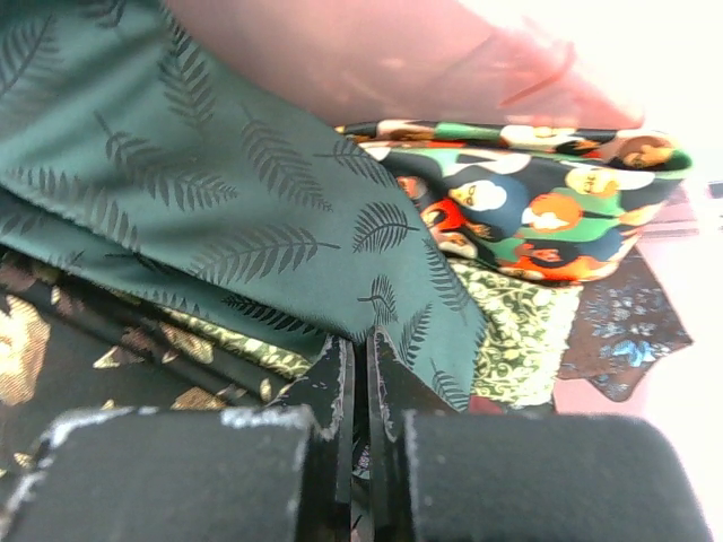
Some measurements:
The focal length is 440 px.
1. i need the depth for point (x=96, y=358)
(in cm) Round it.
Close to 12 centimeters.
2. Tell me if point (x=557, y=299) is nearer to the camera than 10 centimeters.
nope
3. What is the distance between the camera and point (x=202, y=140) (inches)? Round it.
That's 5 inches.
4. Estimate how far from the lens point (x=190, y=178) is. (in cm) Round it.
Estimated at 12 centimeters.
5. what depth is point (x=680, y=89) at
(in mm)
That's 159 millimeters.
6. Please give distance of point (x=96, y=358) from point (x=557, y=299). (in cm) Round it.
My estimate is 16 centimeters.
